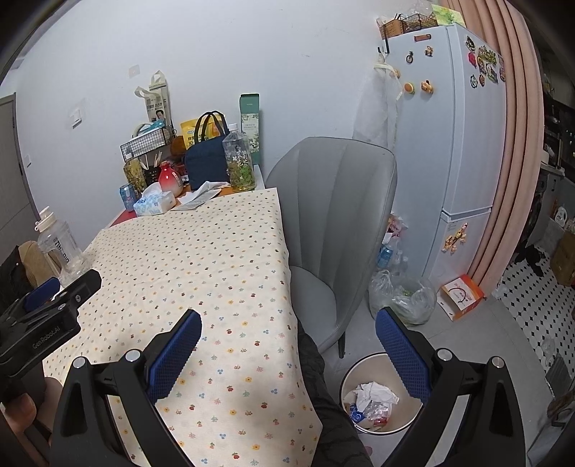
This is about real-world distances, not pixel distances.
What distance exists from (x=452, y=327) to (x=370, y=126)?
3.903 feet

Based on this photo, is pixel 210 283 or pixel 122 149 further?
pixel 122 149

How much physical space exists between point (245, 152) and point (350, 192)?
354mm

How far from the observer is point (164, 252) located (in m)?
0.466

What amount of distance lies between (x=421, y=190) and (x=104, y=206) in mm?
1788

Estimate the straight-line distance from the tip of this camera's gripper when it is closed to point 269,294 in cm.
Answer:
22.0

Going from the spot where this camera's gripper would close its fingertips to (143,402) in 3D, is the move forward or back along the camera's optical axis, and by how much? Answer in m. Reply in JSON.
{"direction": "back", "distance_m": 0.086}

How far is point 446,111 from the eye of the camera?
1.918ft

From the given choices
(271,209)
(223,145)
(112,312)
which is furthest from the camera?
(223,145)

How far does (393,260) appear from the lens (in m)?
1.073

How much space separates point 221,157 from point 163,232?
13.51 inches

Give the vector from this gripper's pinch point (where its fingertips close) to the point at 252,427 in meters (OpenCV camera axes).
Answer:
(-0.039, 0.160, 0.048)

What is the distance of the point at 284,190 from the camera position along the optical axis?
73.2 centimetres

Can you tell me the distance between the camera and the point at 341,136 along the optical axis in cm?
105.8

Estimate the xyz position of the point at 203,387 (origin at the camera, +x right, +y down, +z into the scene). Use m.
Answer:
(-0.104, 0.175, 0.218)

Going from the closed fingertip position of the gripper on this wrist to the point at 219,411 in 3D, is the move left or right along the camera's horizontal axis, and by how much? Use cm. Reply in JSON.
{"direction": "left", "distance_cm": 7.9}

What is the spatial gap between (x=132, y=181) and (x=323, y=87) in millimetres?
1020

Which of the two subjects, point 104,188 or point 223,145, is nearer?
point 223,145

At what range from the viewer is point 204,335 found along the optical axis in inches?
11.20

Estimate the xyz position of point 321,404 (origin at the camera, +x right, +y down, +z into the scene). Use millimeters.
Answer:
(55, 253, 284)

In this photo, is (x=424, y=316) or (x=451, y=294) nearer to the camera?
(x=424, y=316)

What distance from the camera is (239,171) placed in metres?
0.682

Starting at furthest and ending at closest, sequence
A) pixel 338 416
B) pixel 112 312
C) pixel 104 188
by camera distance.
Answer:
pixel 104 188
pixel 112 312
pixel 338 416

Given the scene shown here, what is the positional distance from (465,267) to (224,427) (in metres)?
1.457

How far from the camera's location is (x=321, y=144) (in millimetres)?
658

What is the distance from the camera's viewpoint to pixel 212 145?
701 millimetres

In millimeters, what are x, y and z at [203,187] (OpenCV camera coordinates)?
(-297, -210, 732)
